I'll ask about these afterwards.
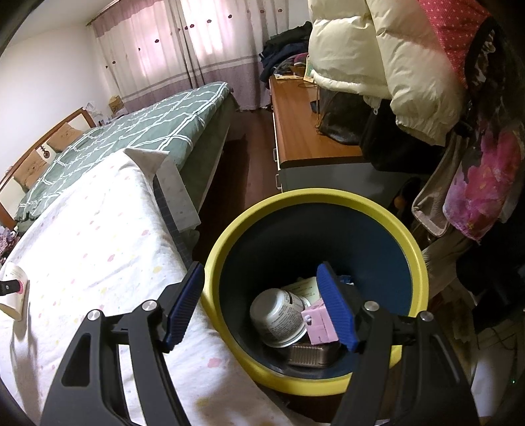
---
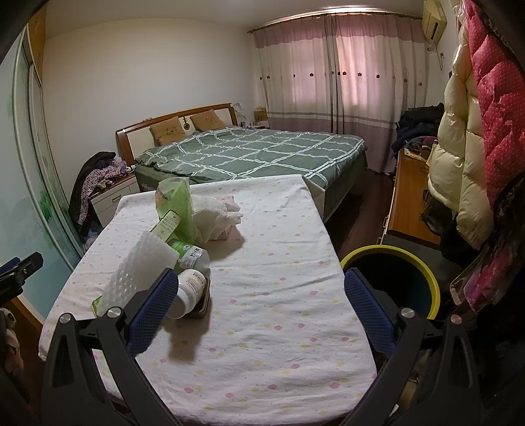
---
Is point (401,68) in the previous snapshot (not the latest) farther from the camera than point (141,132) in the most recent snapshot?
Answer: No
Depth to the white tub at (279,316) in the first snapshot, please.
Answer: ~24.2 centimeters
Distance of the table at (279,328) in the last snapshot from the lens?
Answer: ~23.5 centimeters
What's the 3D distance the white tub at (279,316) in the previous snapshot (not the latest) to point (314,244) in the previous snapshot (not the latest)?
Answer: ~11.8 centimeters
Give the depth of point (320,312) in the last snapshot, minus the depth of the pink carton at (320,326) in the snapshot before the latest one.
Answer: 3.6 centimeters
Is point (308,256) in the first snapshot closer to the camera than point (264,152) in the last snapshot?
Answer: Yes
